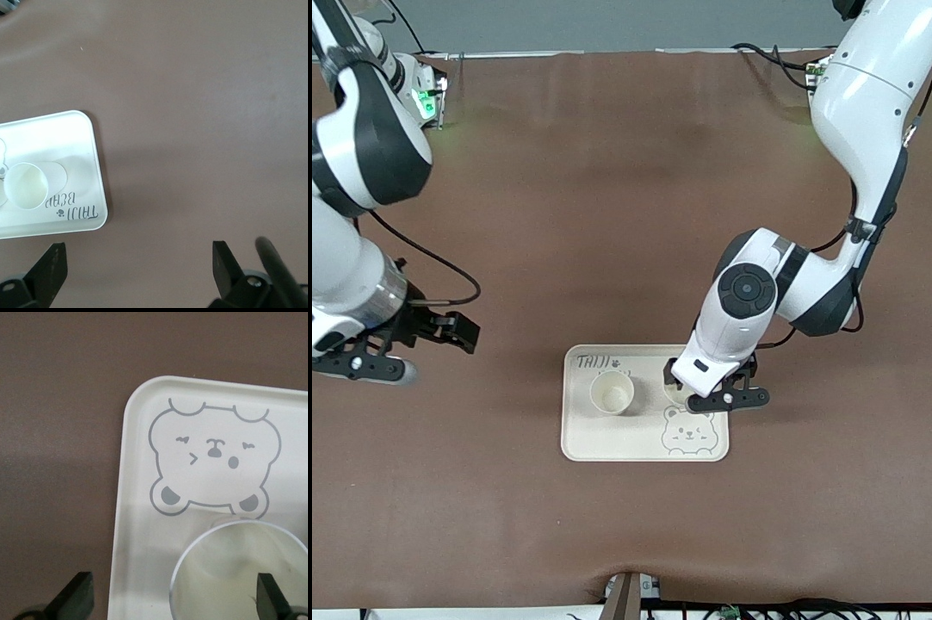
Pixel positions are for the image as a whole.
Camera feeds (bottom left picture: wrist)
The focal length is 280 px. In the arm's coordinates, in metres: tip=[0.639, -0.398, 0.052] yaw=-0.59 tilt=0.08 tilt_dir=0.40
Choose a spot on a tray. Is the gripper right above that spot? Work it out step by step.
Tray: at (133, 522)
Spot straight below the gripper: (175, 588)
Offset right in the image ≈ -0.034 m
Offset up in the image ≈ 0.030 m
Image right, in the arm's axes = (cos(yaw), sin(yaw)) = (cos(-0.59), sin(-0.59)) = (0.831, -0.556)
Image up, in the arm's axes = (-sin(yaw), cos(yaw)) = (0.556, 0.831)
Move = offset right * image right + offset up * image up = -0.034 * (0.831, -0.556) + 0.030 * (0.556, 0.831) = (-0.012, 0.044) m
New position = tip + move = (0.639, -0.398) + (-0.012, 0.044) = (0.627, -0.354) m
Length of the move = sqrt((-0.012)^2 + 0.044^2) = 0.046 m
Lined up (within 0.02 m)? 0.046 >= 0.02, so no
